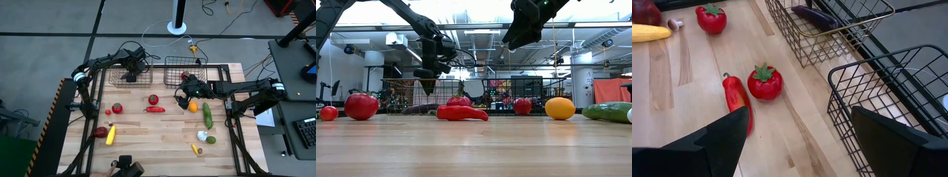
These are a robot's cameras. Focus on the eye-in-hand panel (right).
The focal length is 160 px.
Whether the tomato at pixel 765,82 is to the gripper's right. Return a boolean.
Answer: false
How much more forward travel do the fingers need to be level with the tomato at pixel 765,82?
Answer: approximately 17.6 cm
